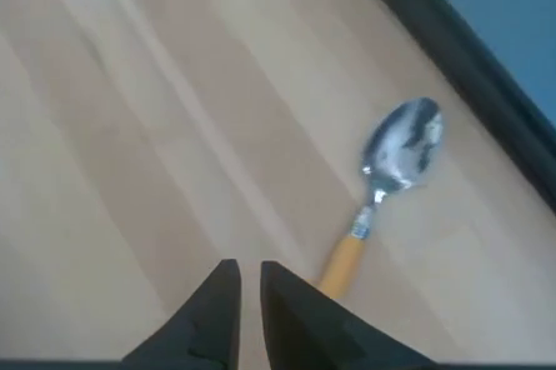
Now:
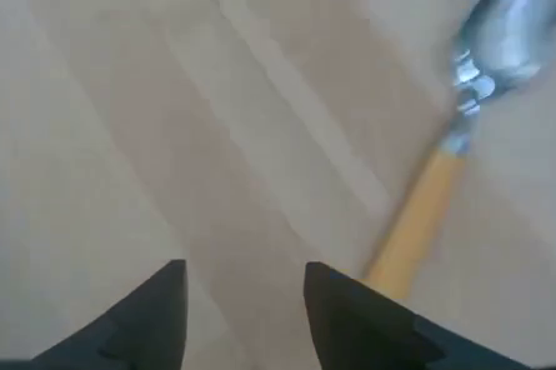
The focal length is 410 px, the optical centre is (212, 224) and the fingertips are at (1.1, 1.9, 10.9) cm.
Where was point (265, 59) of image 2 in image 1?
[225, 160]
